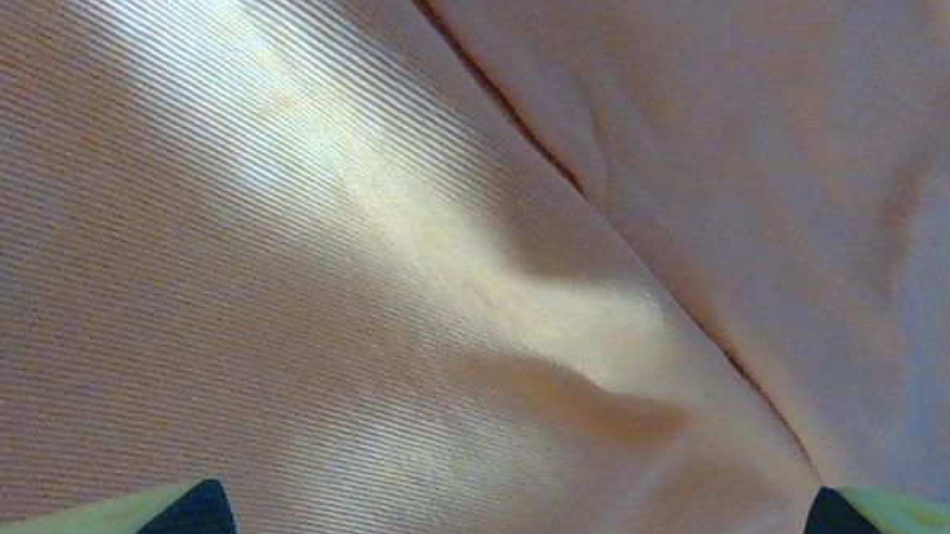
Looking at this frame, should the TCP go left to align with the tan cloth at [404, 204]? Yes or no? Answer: Yes
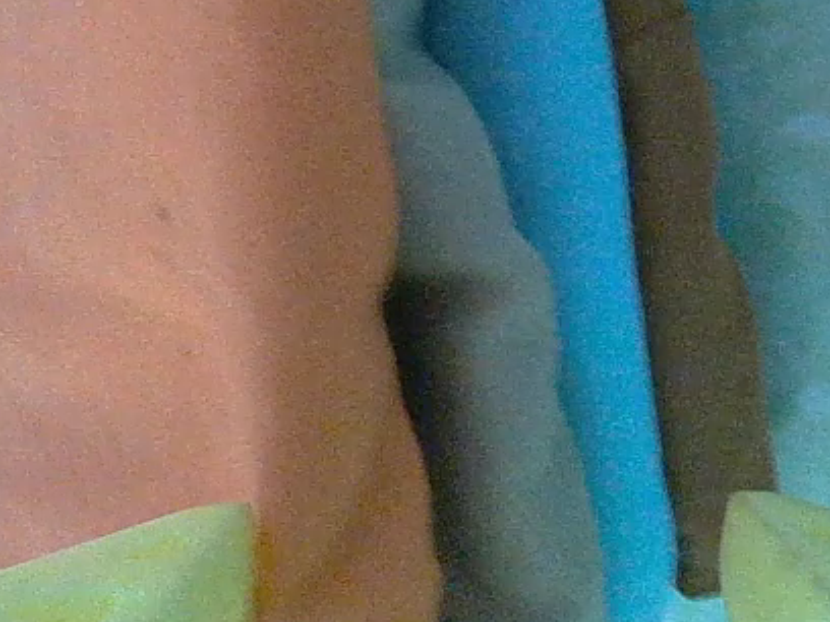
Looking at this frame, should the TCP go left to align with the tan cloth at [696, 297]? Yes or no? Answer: No
